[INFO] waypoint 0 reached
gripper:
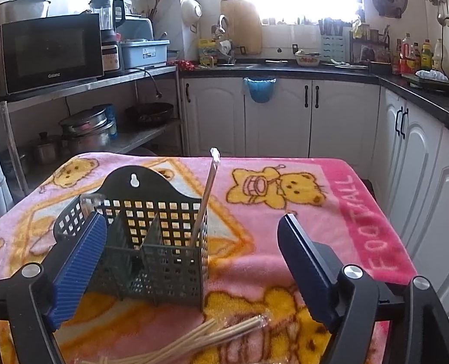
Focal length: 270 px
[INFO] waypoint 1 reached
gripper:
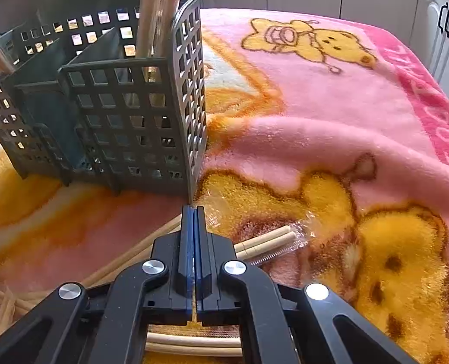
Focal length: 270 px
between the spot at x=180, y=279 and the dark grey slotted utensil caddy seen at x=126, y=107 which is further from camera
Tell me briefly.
It's the dark grey slotted utensil caddy seen at x=126, y=107.
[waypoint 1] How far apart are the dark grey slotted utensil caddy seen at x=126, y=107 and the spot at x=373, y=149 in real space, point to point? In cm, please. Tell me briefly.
Somewhere around 18.7 cm.
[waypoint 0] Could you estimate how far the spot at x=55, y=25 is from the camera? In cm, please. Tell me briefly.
Around 67.1 cm.
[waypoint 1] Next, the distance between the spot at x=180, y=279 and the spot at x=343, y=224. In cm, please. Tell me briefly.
Approximately 12.9 cm.
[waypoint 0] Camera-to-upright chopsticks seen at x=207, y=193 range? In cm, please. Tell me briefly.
Approximately 24.2 cm.
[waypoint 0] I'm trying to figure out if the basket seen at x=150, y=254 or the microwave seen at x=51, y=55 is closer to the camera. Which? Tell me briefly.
The nearer one is the basket.
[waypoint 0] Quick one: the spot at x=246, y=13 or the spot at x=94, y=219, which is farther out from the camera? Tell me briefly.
I think the spot at x=246, y=13.
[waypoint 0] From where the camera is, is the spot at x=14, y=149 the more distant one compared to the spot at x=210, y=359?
Yes
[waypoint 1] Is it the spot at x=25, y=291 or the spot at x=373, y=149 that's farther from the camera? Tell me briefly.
My answer is the spot at x=373, y=149.
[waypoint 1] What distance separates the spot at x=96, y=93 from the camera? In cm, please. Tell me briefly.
11.8 cm from the camera.
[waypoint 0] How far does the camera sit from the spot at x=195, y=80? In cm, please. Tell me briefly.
It's roughly 160.4 cm from the lens.
